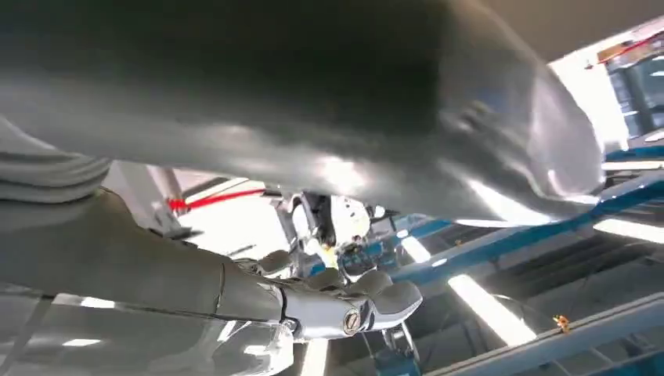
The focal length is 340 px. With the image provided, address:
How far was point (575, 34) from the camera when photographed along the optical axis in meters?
0.365

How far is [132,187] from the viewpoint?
1309 mm

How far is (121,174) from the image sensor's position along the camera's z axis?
4.282 feet

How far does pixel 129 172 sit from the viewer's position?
1.353 metres

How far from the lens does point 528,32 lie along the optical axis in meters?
0.374
